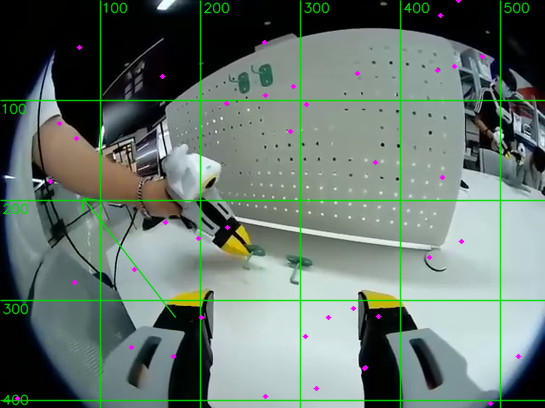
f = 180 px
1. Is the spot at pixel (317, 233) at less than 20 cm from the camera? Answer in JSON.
{"result": false}
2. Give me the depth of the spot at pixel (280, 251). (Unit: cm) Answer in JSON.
{"result_cm": 33.0}
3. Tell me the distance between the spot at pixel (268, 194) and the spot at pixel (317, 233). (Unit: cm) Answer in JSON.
{"result_cm": 12.8}
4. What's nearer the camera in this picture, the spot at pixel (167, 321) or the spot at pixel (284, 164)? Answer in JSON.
{"result": "spot at pixel (167, 321)"}
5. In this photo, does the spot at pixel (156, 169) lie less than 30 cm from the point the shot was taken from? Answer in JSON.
{"result": false}
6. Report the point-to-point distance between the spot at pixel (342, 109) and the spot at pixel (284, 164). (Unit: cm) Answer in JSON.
{"result_cm": 14.4}
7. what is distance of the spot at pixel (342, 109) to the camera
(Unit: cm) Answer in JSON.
{"result_cm": 23.0}
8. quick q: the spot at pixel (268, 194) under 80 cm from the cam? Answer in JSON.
{"result": true}
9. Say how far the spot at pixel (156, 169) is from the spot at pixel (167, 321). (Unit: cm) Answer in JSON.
{"result_cm": 85.6}
